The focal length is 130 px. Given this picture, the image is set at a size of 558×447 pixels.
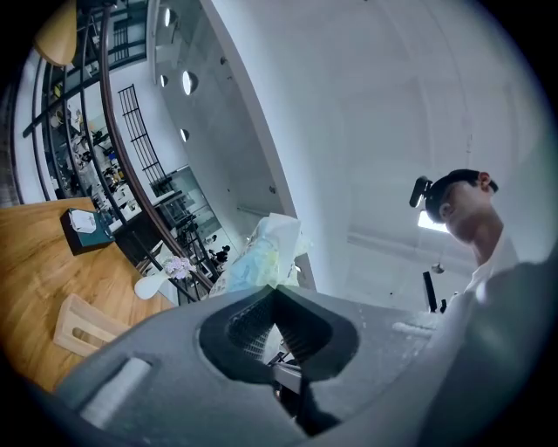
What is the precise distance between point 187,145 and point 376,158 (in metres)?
6.413

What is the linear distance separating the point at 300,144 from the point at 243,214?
209.87 inches

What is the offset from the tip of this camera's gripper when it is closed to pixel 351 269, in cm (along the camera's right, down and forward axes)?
(208.0, 125.3, 315.1)

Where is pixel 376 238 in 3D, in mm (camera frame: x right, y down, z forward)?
(2092, 347, 2379)

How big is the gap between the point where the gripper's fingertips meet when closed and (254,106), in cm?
157.1

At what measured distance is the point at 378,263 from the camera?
254.6 centimetres

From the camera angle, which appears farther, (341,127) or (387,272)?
(387,272)

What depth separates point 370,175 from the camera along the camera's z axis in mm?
1984

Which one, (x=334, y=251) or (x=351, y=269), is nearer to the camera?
(x=334, y=251)

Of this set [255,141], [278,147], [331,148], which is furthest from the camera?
[255,141]

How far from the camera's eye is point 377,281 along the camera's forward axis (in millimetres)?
2748

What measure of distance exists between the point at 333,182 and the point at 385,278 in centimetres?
272.5

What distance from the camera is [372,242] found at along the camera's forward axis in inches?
96.21

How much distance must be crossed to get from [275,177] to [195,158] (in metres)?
5.380

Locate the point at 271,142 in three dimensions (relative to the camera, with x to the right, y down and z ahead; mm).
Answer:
(-49, -809, 1224)

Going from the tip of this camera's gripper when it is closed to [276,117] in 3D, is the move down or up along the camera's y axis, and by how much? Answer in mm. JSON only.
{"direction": "up", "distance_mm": 1146}

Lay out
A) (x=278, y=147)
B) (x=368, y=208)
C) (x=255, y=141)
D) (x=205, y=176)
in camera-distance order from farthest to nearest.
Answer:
1. (x=205, y=176)
2. (x=255, y=141)
3. (x=368, y=208)
4. (x=278, y=147)

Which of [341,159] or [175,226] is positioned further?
[175,226]

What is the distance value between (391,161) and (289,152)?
5.653 ft

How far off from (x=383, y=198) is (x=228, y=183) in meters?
5.833

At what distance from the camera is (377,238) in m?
2.366

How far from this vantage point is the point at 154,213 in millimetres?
771

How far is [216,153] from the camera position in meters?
5.106

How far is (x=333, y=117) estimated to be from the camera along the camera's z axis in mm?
1752

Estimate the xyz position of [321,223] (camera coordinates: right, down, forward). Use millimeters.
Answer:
(709, 26, 2026)

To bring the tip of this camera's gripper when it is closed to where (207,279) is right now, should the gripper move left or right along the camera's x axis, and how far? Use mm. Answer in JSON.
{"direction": "left", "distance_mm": 655}

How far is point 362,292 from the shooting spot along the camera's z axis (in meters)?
3.298
